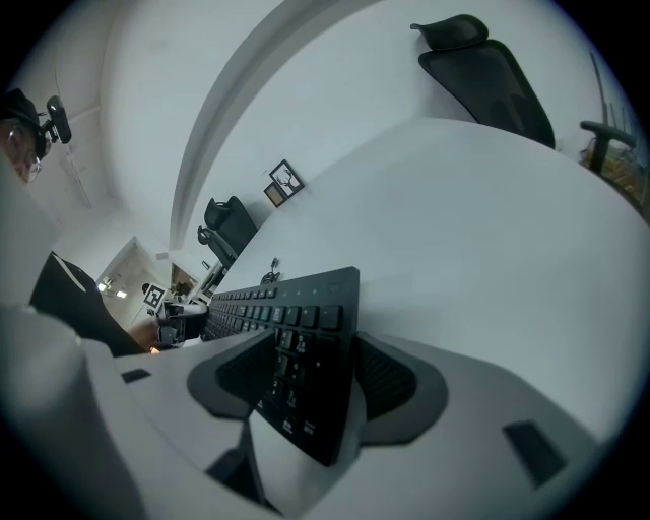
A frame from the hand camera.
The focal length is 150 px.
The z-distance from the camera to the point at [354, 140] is 23.5 in.
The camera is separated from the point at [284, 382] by 4.0 in.
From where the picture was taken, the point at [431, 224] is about 4.5 in away.
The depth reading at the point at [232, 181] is 35.1 in.
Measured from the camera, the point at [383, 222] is 6.2 in away.
